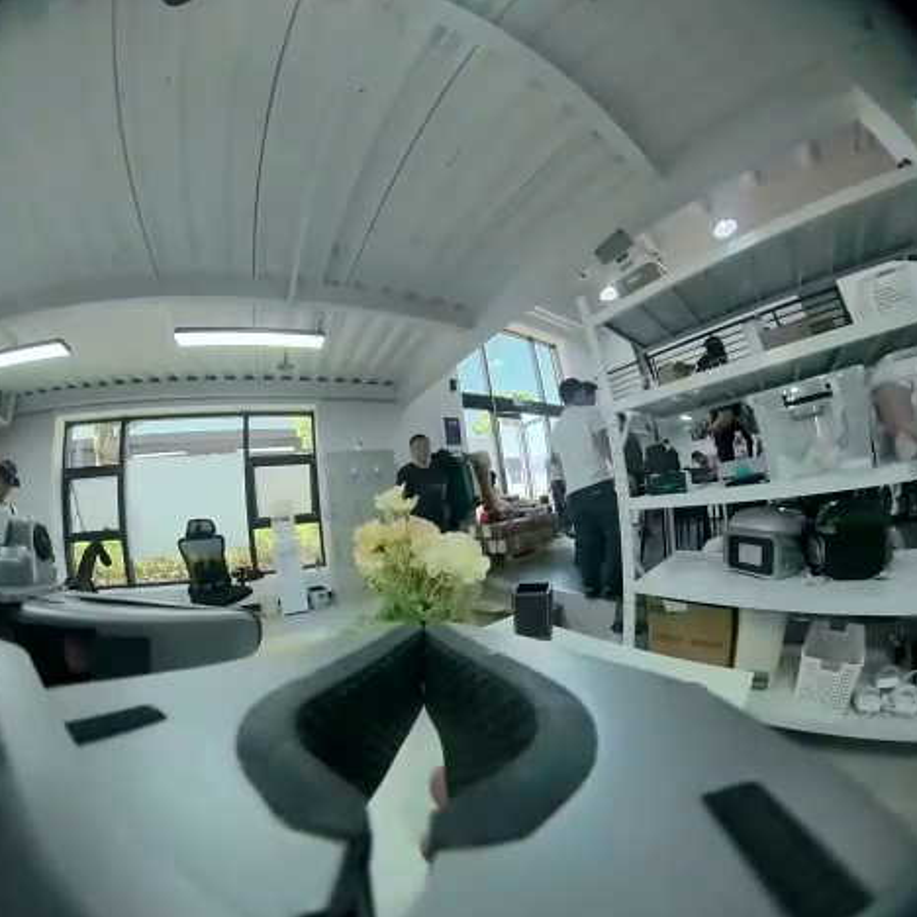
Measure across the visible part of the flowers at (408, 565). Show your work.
Actual size ≈ 14.5 cm
Opposite edges: (357, 530), (473, 611)
Size in pixels = sqrt((473 - 357)^2 + (611 - 530)^2) = 141 px
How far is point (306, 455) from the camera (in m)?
3.779
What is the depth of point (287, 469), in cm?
367.2
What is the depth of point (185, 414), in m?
3.125
